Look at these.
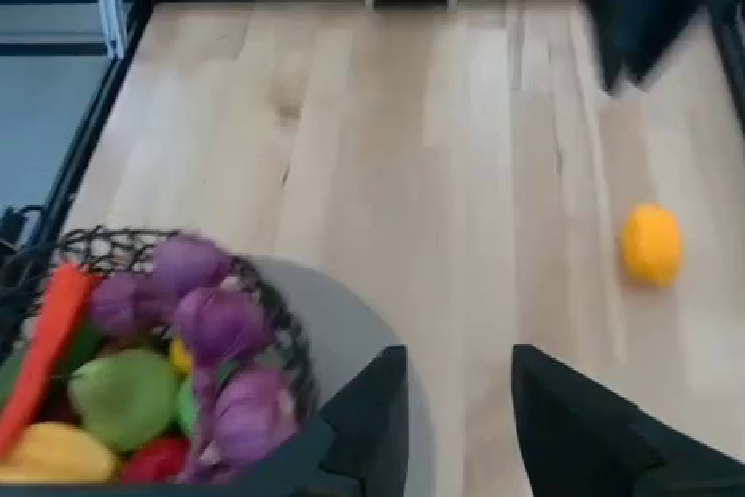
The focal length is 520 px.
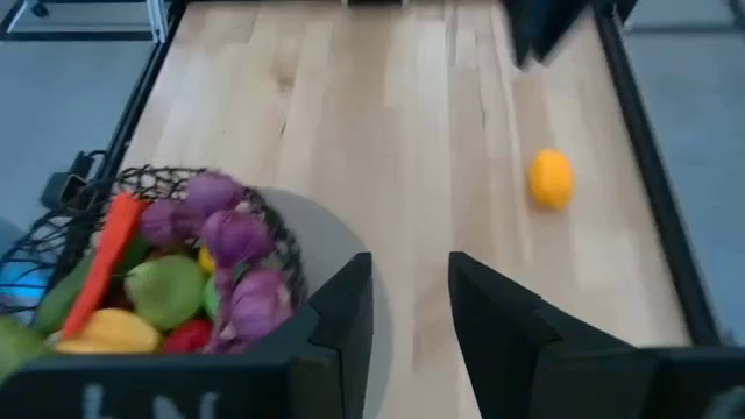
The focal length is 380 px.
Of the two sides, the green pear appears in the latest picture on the left.
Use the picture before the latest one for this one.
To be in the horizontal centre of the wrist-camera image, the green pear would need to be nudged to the right.
